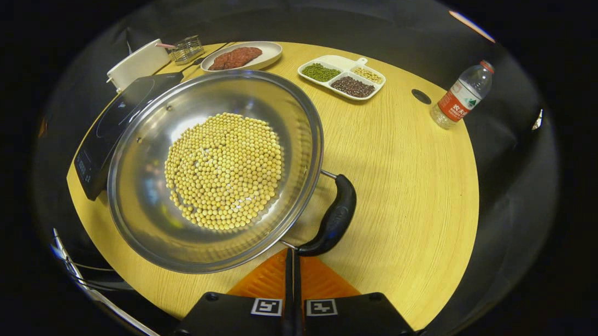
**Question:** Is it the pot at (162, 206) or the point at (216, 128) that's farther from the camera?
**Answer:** the point at (216, 128)

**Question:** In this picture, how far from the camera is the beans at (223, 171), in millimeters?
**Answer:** roughly 201 mm

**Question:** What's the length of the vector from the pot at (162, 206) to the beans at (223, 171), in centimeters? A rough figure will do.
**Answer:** roughly 10 cm

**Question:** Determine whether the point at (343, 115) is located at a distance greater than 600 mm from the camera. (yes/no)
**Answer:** no

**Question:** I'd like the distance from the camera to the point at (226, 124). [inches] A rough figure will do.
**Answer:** roughly 9 in

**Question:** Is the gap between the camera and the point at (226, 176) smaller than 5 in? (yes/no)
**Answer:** no

